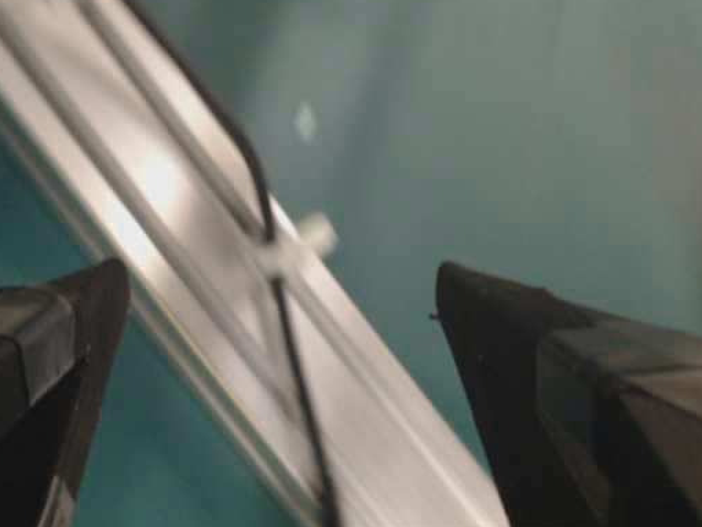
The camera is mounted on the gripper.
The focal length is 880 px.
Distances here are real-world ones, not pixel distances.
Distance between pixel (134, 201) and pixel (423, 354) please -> ~13.6 centimetres.
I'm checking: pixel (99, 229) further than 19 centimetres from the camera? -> Yes.
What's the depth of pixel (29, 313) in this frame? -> ~11.3 centimetres.
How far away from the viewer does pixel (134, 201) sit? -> ~29.0 centimetres.
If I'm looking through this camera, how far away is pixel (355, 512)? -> ~30.5 centimetres.
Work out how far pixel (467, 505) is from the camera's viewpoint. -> ~32.7 centimetres.
